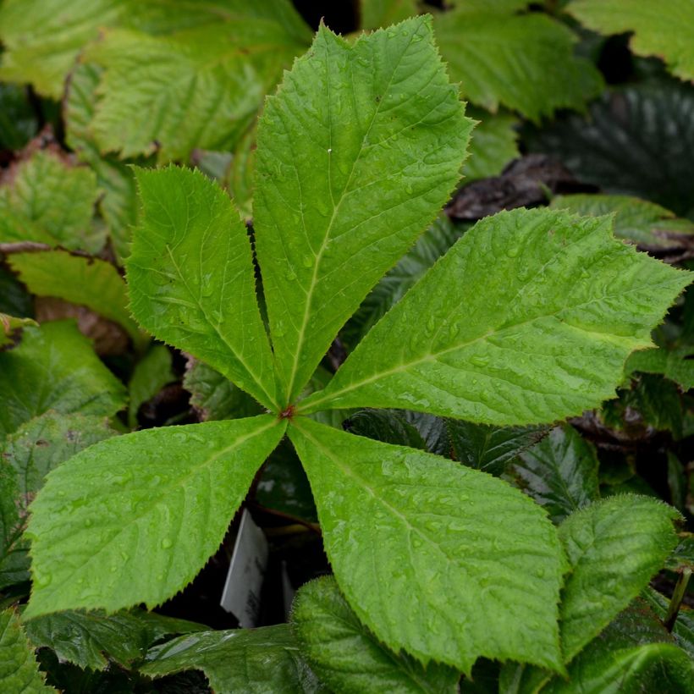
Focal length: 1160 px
Prompt: Could you tell me whether the green leaflet @ column 349, row 179 would fit into a gap 5 centimetres wide? (yes/no)
Response: No

Prompt: Can you tell how far the leaf blade @ column 134, row 503 is from the camera? No need to be exact. Reply in plain English.
Response: The camera sees the leaf blade @ column 134, row 503 at a depth of 52 centimetres.

Prompt: What width must the gripper clear to close on the leaf blade @ column 134, row 503? No need to be exact. Reply in plain English.
Response: The real width of the leaf blade @ column 134, row 503 is roughly 7 centimetres.

Prompt: Measure longest side of the green leaflet @ column 349, row 179. No need to be exact. Reply in plain English.
Response: The longest side of the green leaflet @ column 349, row 179 is approximately 20 centimetres.

Prompt: Give me a length estimate for the leaf blade @ column 134, row 503. No need to be exact. Reply in plain English.
Response: Measured end to end, the leaf blade @ column 134, row 503 is approximately 14 centimetres.

